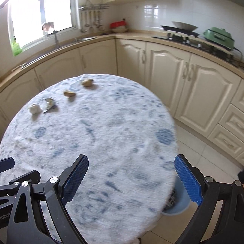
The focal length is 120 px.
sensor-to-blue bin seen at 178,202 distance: 55.2 centimetres.
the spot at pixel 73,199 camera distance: 15.0 centimetres.
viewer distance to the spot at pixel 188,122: 97.1 centimetres.
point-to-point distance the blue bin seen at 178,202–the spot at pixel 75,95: 82.0 centimetres.
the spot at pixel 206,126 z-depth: 82.6 centimetres.
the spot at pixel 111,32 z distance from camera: 137.3 centimetres.
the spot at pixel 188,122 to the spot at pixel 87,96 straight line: 96.7 centimetres.
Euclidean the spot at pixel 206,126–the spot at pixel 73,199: 106.5 centimetres.
